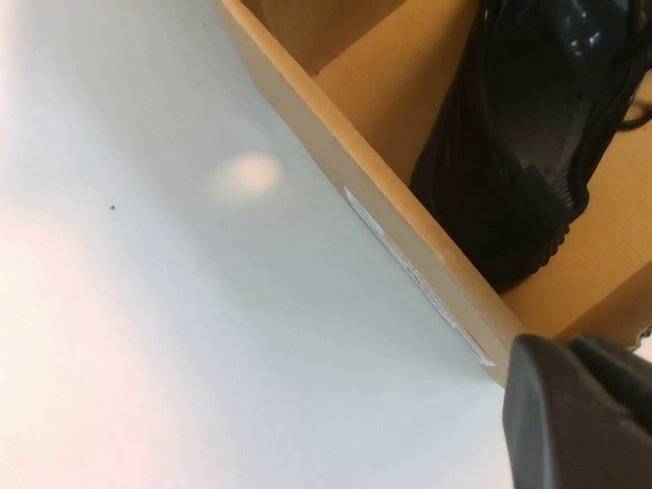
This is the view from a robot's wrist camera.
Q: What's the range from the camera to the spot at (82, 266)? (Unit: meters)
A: around 0.383 m
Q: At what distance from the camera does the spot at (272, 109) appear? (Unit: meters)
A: around 0.382 m
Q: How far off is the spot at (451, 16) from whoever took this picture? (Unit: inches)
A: around 14.6 in
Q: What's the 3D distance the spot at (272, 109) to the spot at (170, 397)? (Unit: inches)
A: around 7.2 in
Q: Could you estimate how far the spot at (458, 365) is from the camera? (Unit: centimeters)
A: around 34.2 cm
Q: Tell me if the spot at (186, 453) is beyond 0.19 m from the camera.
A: yes
